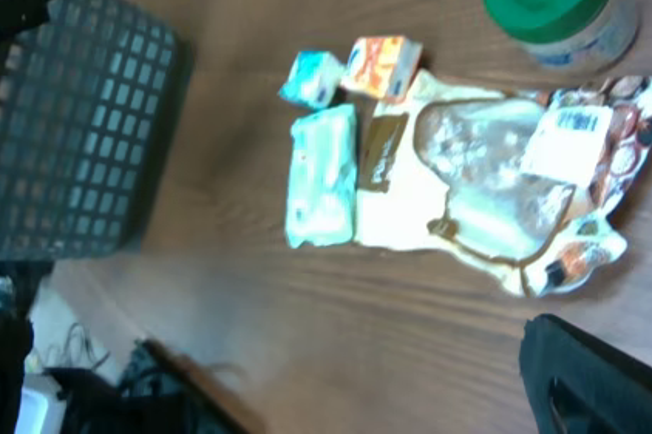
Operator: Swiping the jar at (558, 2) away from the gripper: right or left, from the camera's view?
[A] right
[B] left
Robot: A
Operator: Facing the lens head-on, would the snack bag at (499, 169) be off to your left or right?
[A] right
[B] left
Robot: B
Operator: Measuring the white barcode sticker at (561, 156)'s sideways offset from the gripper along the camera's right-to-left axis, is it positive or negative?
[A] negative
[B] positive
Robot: A
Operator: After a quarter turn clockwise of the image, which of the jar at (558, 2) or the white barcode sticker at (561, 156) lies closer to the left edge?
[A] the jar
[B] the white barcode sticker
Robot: B
